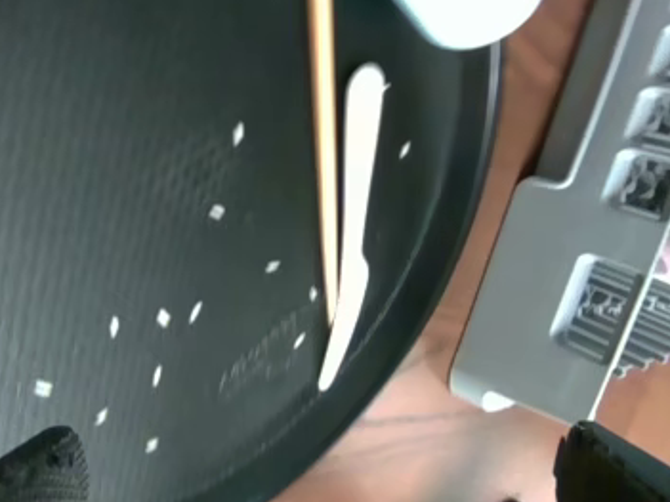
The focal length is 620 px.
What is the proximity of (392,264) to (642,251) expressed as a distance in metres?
0.15

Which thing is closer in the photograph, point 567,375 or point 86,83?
point 86,83

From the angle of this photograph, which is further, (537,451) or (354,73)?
(537,451)

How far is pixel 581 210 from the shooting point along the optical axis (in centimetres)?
40.0

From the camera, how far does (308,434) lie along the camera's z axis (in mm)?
346

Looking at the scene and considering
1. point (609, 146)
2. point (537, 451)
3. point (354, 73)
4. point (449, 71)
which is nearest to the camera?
point (354, 73)

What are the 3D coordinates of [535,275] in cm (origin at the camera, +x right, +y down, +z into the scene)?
(13.4, 1.6, 41.8)

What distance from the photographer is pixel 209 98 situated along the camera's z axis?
0.772 feet

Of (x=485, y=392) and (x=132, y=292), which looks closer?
(x=132, y=292)

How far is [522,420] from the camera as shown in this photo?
1.960 feet

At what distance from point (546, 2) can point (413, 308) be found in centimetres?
20.4

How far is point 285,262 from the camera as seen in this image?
0.30 meters

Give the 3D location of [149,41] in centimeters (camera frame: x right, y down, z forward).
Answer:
(-6.4, -7.2, 21.1)

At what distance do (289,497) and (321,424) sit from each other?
2.21 inches

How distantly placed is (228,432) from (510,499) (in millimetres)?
449

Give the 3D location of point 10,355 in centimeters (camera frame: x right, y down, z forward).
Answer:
(-11.5, 3.7, 21.6)

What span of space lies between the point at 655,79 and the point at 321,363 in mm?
264

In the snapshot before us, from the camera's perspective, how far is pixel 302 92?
0.27m

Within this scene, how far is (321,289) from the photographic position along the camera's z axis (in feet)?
1.05

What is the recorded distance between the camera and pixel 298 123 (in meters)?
0.27

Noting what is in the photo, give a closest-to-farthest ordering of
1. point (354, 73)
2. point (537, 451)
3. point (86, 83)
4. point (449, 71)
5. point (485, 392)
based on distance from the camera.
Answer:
point (86, 83), point (354, 73), point (449, 71), point (485, 392), point (537, 451)

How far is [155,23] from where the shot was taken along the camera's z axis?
0.21 m

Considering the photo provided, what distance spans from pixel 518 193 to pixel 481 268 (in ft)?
0.19
